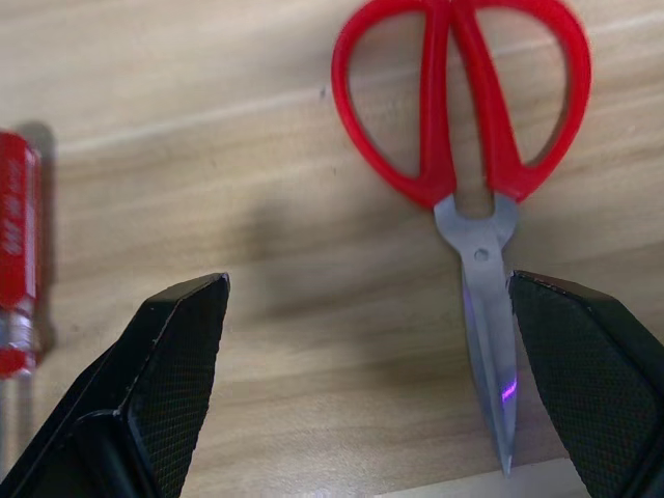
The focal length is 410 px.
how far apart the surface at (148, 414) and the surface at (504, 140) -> 13.1 centimetres.
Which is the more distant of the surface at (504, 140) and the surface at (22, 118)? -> The surface at (22, 118).
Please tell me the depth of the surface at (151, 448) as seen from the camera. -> 6.3 centimetres.
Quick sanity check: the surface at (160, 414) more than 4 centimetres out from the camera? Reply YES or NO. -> YES.
